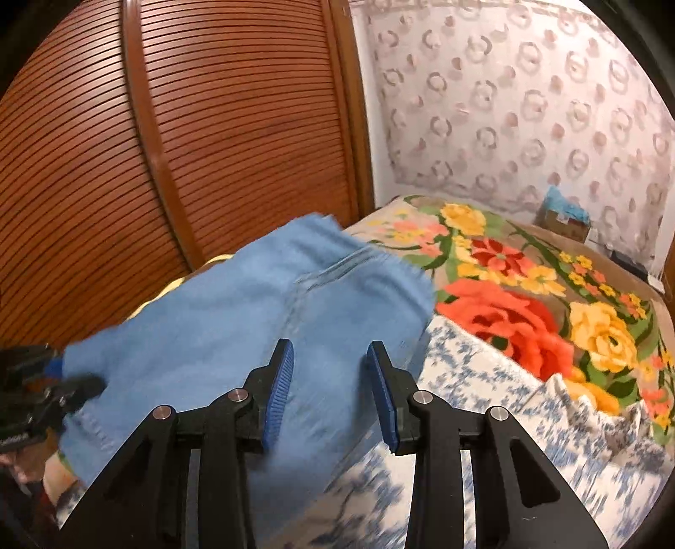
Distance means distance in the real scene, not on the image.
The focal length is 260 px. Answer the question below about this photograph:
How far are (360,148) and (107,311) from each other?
1.092 metres

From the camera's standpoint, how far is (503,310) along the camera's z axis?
0.575m

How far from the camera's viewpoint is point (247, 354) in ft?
0.426

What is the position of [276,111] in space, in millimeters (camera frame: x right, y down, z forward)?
(-160, -509, 655)

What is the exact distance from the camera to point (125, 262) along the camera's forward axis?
512 millimetres

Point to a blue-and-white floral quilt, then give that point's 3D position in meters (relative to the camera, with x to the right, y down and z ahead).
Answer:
(464, 372), at (0.268, 0.183, 0.444)

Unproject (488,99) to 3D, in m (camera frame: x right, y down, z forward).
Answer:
(0.973, -1.105, 1.080)

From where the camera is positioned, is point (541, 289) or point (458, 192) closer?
point (541, 289)

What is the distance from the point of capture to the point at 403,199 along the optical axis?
1.095m

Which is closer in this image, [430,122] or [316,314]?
[316,314]

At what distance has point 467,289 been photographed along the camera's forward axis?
661 mm

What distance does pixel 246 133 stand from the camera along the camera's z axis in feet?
2.022

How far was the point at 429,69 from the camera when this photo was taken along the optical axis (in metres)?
1.186

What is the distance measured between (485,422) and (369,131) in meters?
2.076

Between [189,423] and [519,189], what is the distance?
187.8 centimetres

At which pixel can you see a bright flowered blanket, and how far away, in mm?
(527, 304), 570 mm

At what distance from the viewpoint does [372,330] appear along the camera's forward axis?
143 mm

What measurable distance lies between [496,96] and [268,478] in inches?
72.68

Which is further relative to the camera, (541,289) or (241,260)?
(541,289)
